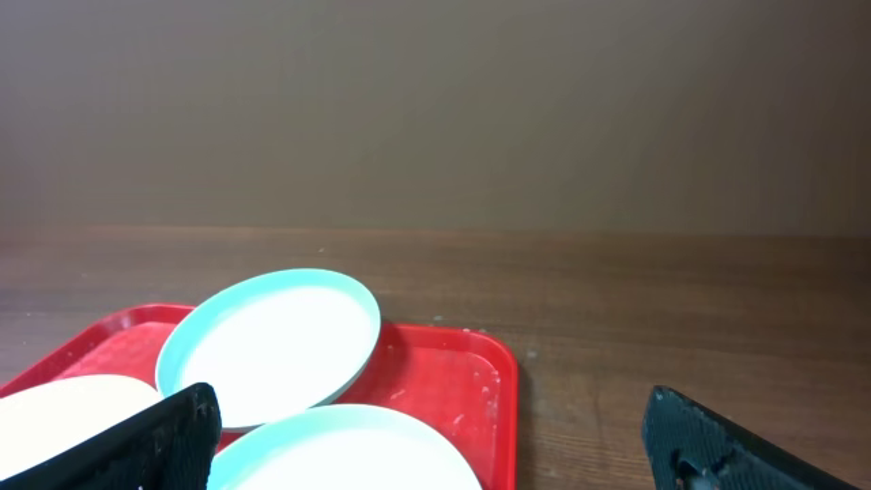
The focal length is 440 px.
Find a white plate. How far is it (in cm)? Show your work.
Position in the image: (346, 447)
Endpoints: (227, 447), (452, 447)
Size in the image = 452 - 227 = 225 px
Physical size ≈ 14.2 cm
Distance from the camera = focal length × physical size / size in the image = 440 × 14.2 / 225 = 27.8 cm
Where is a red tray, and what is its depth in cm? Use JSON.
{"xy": [440, 374], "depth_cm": 36.6}
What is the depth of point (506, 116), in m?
0.549
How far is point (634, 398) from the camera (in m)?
0.338
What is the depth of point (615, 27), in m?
0.488
